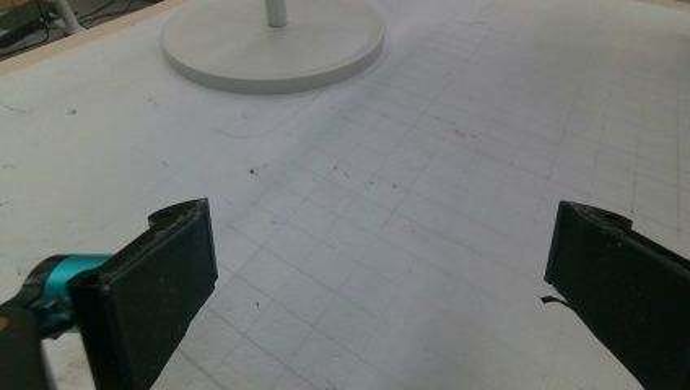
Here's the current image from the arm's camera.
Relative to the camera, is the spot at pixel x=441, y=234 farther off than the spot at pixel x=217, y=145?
no
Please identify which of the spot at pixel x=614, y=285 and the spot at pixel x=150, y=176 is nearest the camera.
the spot at pixel x=614, y=285
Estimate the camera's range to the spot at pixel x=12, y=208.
roughly 19.9 centimetres
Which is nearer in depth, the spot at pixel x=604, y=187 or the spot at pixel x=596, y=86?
the spot at pixel x=604, y=187
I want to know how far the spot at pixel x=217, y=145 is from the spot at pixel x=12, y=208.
roughly 11.8 centimetres
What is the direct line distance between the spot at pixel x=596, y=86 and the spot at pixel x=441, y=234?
roughly 23.1 centimetres
